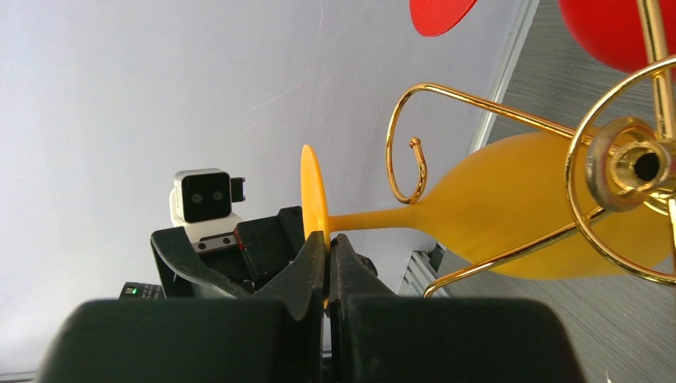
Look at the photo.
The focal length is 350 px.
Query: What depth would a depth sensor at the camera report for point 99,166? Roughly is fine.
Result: 52 centimeters
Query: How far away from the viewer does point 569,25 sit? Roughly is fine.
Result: 17 centimeters
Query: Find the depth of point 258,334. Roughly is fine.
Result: 3 centimeters
